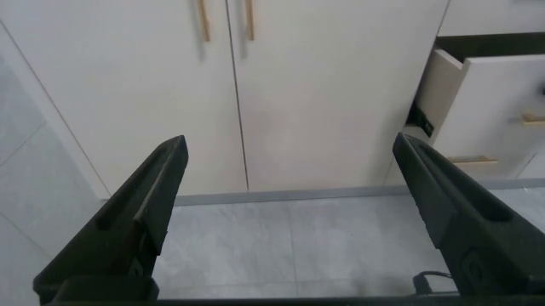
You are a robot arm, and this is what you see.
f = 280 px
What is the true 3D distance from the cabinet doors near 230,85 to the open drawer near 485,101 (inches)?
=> About 20.7 inches
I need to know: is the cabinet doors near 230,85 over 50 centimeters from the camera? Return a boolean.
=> True
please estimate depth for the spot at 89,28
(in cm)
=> About 49.2 centimeters
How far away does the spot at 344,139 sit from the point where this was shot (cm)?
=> About 72.4 centimeters
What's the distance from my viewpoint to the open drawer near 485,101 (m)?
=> About 0.549 meters
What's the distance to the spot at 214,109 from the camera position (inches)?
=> About 24.9 inches
